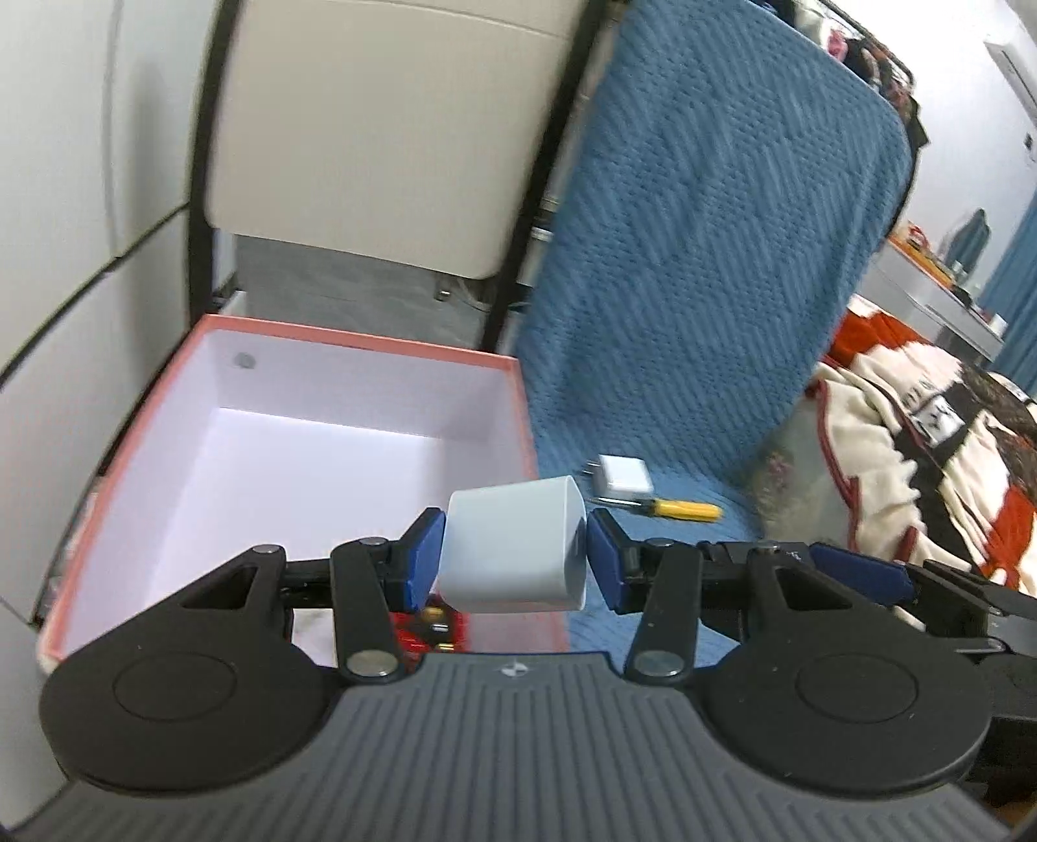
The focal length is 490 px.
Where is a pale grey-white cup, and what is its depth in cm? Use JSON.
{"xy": [515, 544], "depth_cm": 13.2}
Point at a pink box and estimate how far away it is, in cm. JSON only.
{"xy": [363, 342], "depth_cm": 45.8}
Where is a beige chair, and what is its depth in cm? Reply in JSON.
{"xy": [389, 116], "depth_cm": 37.2}
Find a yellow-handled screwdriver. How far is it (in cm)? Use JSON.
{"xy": [679, 510], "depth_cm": 56.0}
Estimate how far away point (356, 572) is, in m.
0.086
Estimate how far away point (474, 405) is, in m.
0.520
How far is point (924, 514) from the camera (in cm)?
40.5
